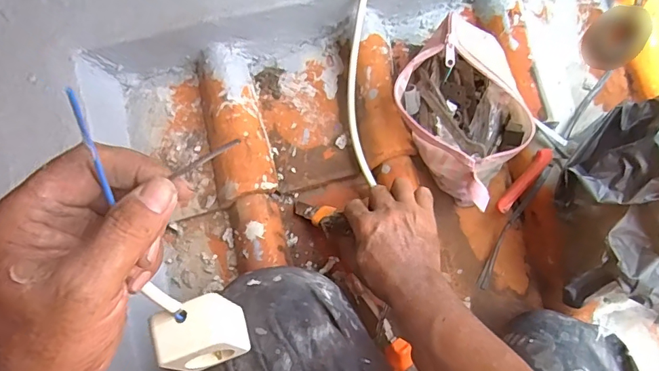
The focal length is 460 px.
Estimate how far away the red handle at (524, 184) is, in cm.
55.7
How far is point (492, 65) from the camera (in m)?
0.496
